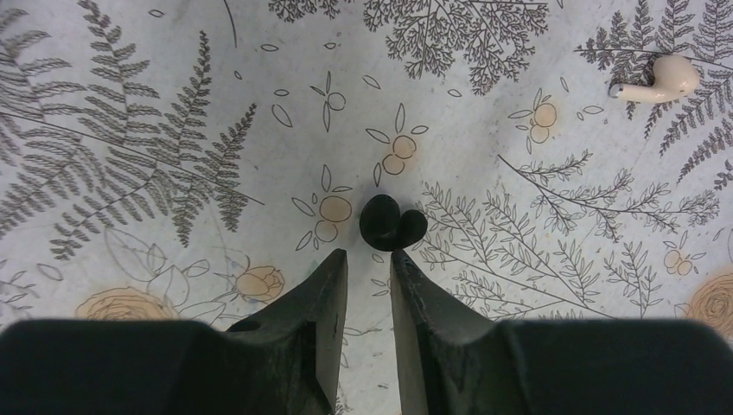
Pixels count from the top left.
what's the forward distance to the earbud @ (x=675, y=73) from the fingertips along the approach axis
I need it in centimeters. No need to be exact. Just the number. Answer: 5
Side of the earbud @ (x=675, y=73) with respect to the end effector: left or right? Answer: right
